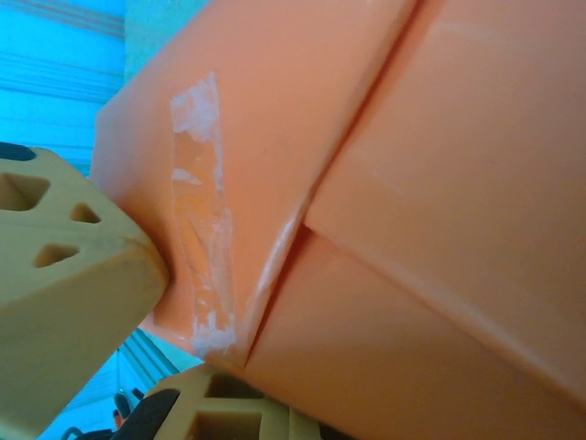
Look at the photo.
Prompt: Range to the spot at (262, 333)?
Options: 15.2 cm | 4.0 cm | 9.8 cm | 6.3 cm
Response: 6.3 cm

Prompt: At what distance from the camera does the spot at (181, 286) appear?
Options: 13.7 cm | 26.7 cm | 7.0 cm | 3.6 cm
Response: 7.0 cm

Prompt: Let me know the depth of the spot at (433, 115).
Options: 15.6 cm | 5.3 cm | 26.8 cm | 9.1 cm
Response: 5.3 cm

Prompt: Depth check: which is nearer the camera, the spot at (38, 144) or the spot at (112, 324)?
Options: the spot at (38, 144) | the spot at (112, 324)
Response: the spot at (112, 324)

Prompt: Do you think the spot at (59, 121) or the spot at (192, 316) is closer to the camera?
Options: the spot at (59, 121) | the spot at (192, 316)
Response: the spot at (192, 316)

